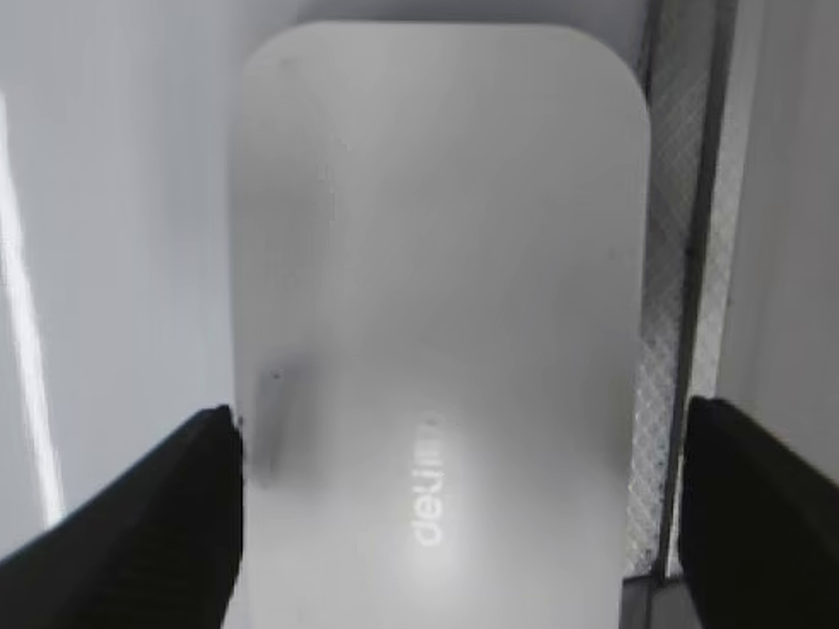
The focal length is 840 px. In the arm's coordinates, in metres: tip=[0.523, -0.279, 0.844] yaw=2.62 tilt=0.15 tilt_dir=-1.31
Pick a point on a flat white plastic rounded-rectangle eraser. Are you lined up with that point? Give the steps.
Flat white plastic rounded-rectangle eraser: at (436, 334)
Going straight down, the gripper lands at: (460, 441)
Gap right in the image ≈ -0.004 m
Gap up in the image ≈ 0.016 m
Image right, in the arm's axes = (cos(yaw), sin(yaw)) = (cos(2.62), sin(2.62)) = (-0.867, 0.498)
Image up, in the arm's axes = (-sin(yaw), cos(yaw)) = (-0.498, -0.867)
Move = gap right × image right + gap up × image up = -0.004 × (-0.867, 0.498) + 0.016 × (-0.498, -0.867) = (-0.004, -0.016) m
Target = tip + move = (0.523, -0.279) + (-0.004, -0.016) = (0.519, -0.295) m
Length of the move = √((-0.004)² + (-0.016)²) = 0.016 m
Lined up (within 0.02 m)? 0.016 < 0.02, so yes
